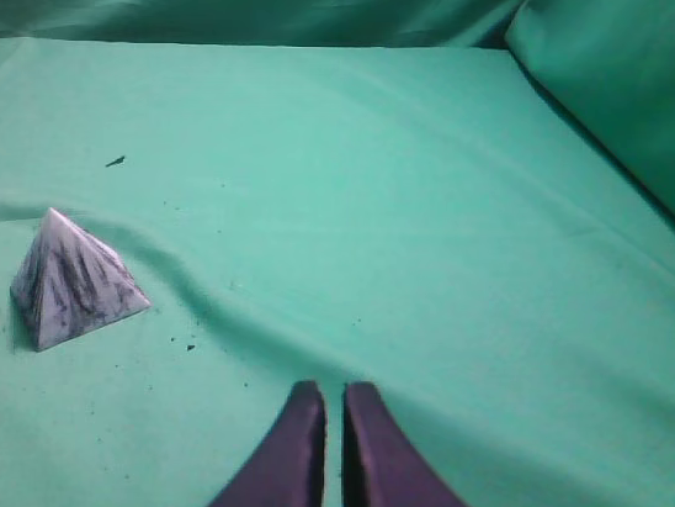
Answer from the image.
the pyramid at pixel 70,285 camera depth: 32 centimeters
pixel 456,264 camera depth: 37 centimeters
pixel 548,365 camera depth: 31 centimeters
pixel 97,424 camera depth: 28 centimeters
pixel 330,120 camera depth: 52 centimeters
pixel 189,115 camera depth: 53 centimeters
